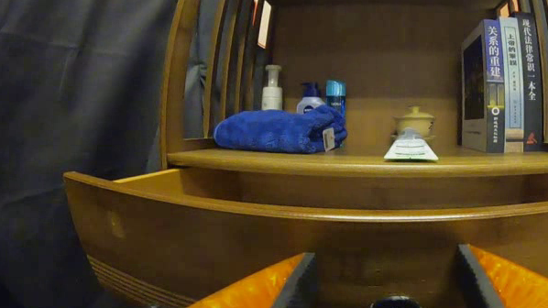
Measured in 3D, the distance from point (338, 286) to the countertop at pixel (523, 162) is 27.4 cm.
The image puts the countertop at pixel (523, 162) at a depth of 25.4 cm.
The z-distance from the camera to point (501, 44) is 34.0 cm.
The depth at point (282, 49) is 69.6 cm.
